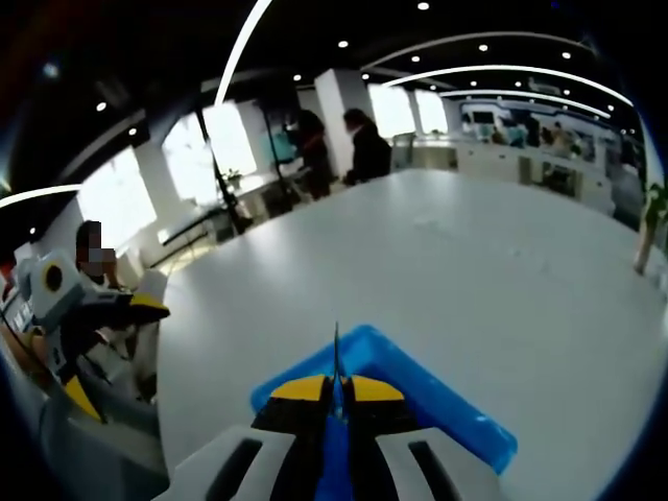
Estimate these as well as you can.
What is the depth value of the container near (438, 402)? 12.2 cm
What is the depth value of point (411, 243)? 40.0 cm
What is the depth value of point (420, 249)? 37.6 cm
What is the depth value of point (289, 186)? 218.2 cm
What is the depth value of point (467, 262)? 31.3 cm
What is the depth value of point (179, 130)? 246.6 cm
